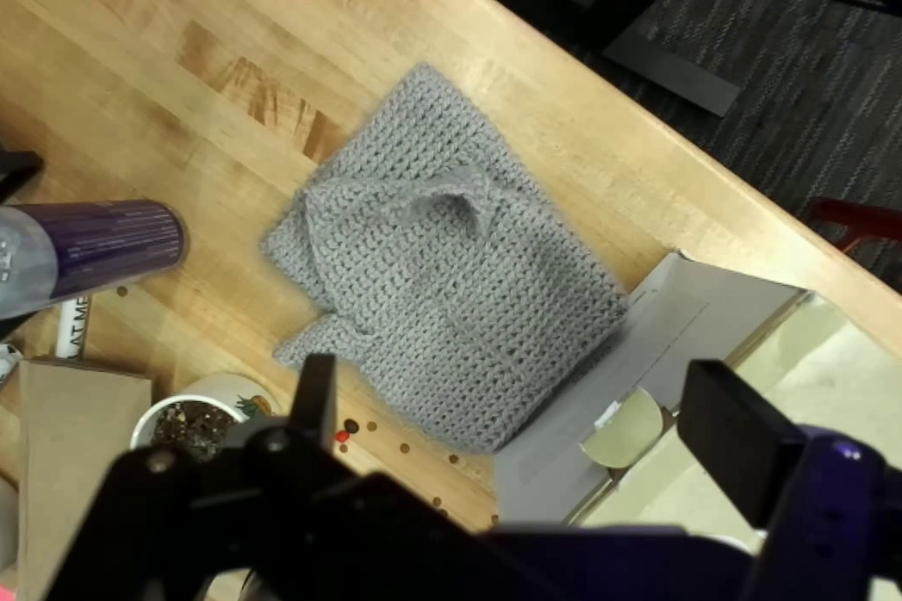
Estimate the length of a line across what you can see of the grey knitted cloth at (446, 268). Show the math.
Real size ≈ 14.7 cm
Opposite edges: (354, 363), (532, 180)
Size in the image = √((532 − 354)² + (363 − 180)²) = 255 px
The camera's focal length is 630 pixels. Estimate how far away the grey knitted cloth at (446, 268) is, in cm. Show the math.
Depth = focal length × real size ÷ size in the image = 630 × 14.7 ÷ 255 = 36.3 cm
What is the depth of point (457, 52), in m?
0.355
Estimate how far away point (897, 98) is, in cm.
115.1
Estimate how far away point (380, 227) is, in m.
0.360
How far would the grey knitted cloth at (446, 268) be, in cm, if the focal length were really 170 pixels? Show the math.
Depth = focal length × real size ÷ size in the image = 170 × 14.7 ÷ 255 = 9.8 cm
